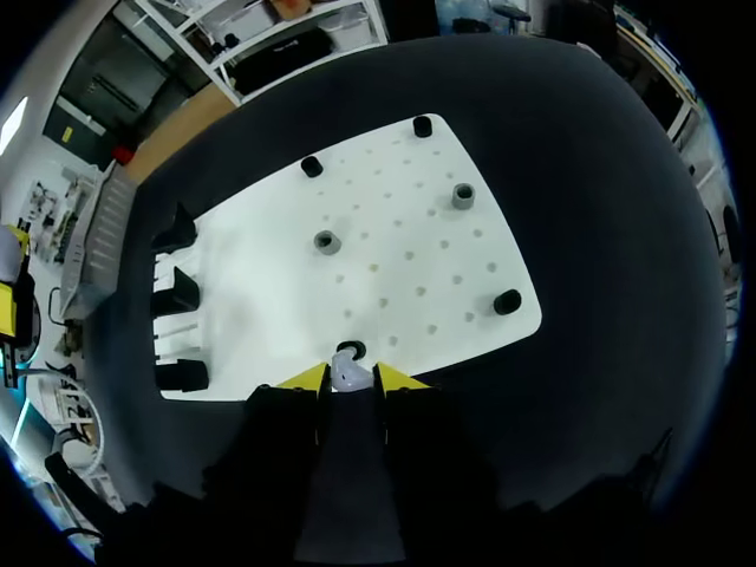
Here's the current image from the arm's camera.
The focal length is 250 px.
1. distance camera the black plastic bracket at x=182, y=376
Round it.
roughly 13 cm
